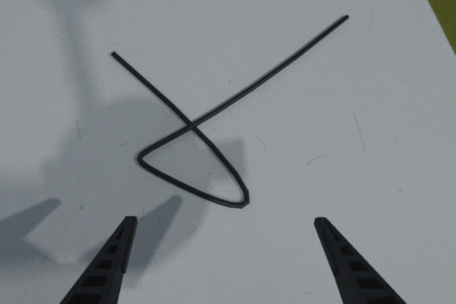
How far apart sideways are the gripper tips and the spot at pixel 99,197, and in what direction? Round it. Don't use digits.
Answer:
Eight centimetres to the left.
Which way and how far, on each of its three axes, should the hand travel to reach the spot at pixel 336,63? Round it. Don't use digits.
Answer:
Ten centimetres to the right, then three centimetres up, then fourteen centimetres forward.
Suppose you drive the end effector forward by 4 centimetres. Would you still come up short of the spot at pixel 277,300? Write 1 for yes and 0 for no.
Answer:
0
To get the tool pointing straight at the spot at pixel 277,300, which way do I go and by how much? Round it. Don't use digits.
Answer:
Four centimetres to the right, then nine centimetres down.
